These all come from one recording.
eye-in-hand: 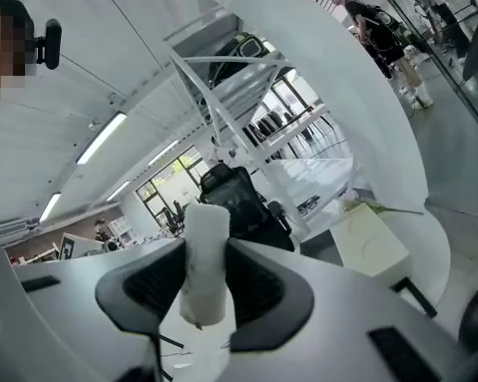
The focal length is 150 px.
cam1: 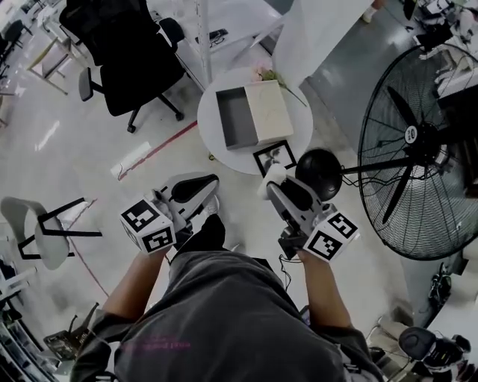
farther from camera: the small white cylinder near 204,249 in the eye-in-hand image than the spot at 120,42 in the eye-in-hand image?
no
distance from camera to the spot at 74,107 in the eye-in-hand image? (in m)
1.03 m
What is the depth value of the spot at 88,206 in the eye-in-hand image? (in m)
3.34 m
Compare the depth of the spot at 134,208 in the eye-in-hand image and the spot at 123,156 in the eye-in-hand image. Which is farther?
the spot at 134,208 in the eye-in-hand image
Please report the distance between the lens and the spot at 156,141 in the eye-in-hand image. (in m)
3.58 m
